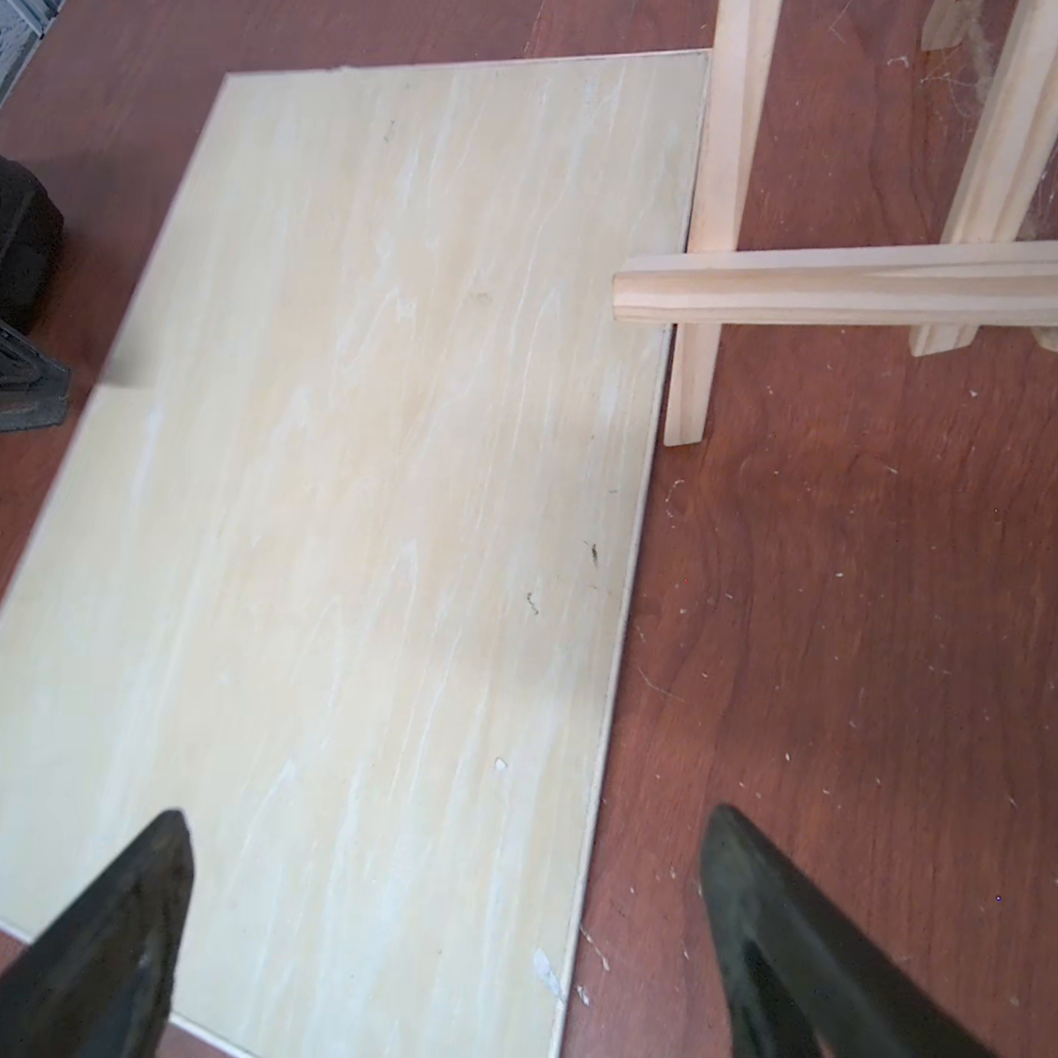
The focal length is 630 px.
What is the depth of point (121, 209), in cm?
45.0
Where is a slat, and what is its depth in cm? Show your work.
Location: (1035, 272)
Endpoints: (993, 244), (994, 324)
Size in pixels = sqrt((994 - 993)^2 + (324 - 244)^2) = 80 px
Real size ≈ 2.2 cm
Distance from the camera = focal length * real size / size in pixels = 630 * 2.2 / 80 = 17.3 cm
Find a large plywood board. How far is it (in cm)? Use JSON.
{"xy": [308, 629], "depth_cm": 28.7}
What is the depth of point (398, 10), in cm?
43.0
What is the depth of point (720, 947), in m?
0.09
